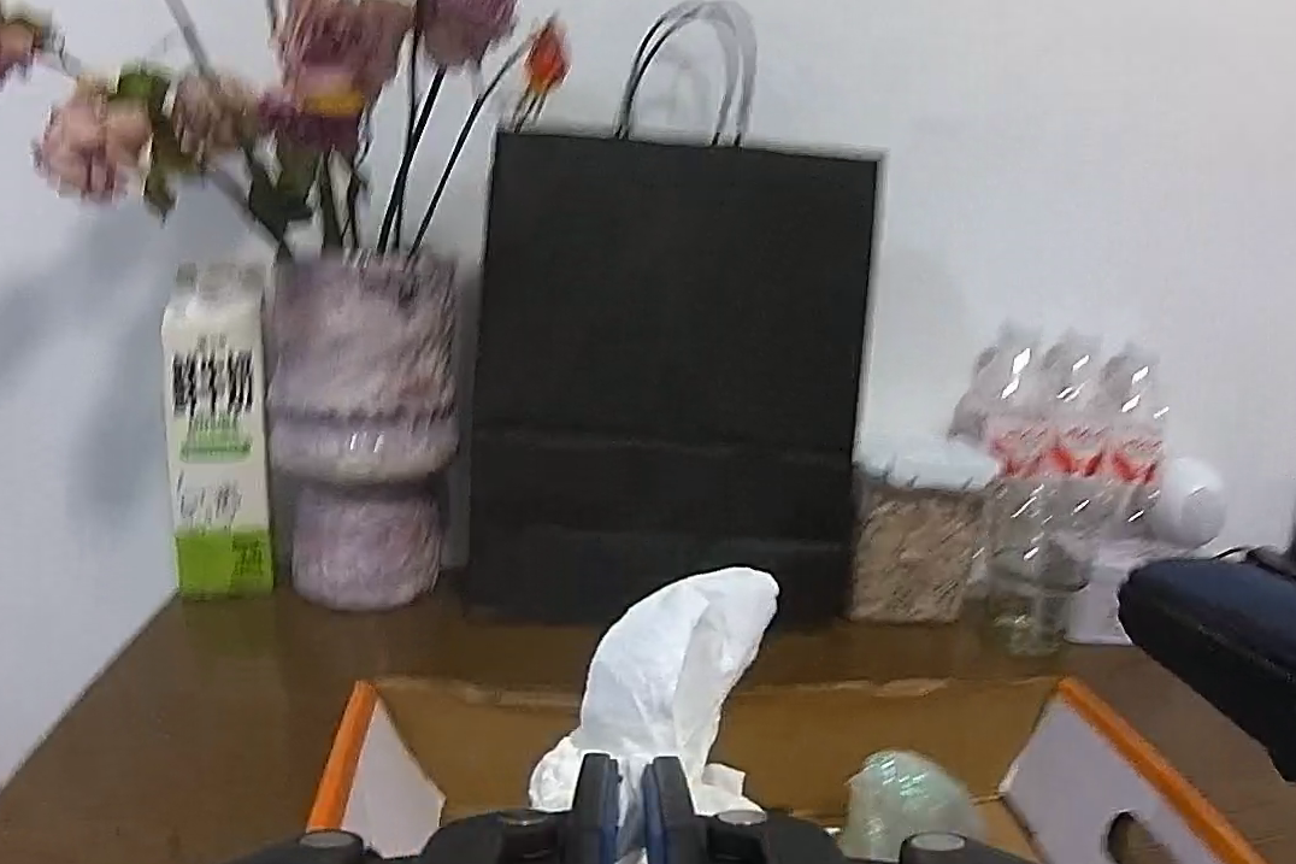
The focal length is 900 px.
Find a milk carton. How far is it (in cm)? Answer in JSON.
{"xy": [214, 321], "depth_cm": 55.2}
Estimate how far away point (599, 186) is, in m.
0.53
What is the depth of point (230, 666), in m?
0.51
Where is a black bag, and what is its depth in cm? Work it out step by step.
Position in the image: (670, 299)
Endpoints: (479, 324), (863, 352)
Size in pixels = sqrt((863 - 479)^2 + (352 - 324)^2) = 385 px
Real size ≈ 24.7 cm
Distance = focal length * real size / size in pixels = 900 * 24.7 / 385 = 57.7 cm
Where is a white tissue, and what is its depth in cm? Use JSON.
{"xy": [663, 674], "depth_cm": 16.4}
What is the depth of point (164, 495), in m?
0.69
